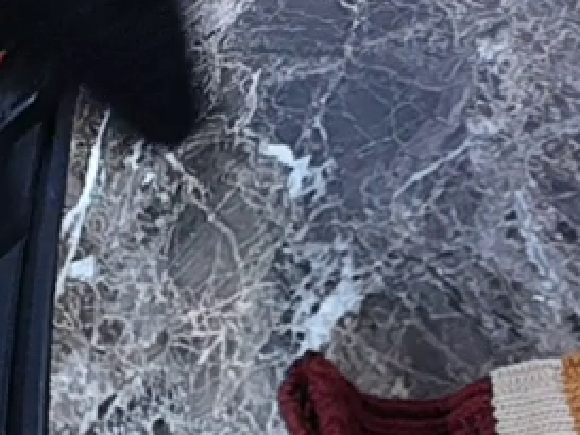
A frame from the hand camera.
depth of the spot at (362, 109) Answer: approx. 175 mm
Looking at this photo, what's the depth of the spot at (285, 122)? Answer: approx. 190 mm
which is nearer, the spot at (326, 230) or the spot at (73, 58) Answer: the spot at (73, 58)
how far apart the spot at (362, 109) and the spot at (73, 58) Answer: approx. 105 mm
